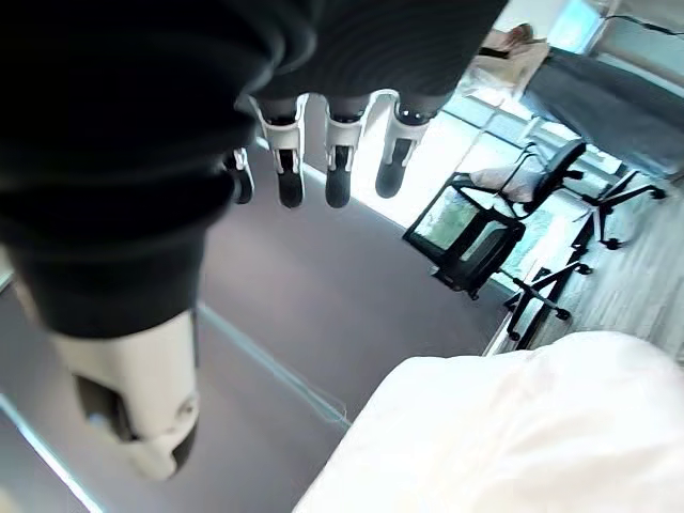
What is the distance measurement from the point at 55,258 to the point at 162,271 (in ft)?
0.05

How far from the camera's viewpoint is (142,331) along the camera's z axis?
0.07 metres

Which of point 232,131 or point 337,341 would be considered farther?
point 337,341

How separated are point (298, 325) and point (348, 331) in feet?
0.82

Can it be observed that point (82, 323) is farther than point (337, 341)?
No

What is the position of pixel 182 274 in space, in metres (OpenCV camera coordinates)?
(-0.032, 0.000, 0.069)

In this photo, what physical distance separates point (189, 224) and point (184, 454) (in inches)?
3.17

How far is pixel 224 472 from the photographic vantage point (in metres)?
1.34

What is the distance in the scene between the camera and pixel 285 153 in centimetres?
17.6

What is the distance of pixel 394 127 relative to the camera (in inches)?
5.90

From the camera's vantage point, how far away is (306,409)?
4.855ft

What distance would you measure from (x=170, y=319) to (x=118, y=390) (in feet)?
0.07

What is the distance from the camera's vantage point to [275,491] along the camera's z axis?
133.6 cm

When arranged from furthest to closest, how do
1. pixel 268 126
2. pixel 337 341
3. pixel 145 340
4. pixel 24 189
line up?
pixel 337 341, pixel 268 126, pixel 145 340, pixel 24 189

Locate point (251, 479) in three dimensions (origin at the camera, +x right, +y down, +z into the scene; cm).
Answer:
(-33.2, 81.6, 134.5)

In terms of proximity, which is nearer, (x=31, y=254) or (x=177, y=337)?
(x=31, y=254)

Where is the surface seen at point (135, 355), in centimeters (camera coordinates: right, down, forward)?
(-4.3, 1.7, 7.3)

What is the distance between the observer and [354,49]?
0.08 m

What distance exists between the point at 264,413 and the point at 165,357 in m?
1.52

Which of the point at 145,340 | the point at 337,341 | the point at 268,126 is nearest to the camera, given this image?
the point at 145,340

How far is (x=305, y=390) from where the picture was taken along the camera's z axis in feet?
4.96

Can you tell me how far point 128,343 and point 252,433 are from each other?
5.002 feet

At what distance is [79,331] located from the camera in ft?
0.22
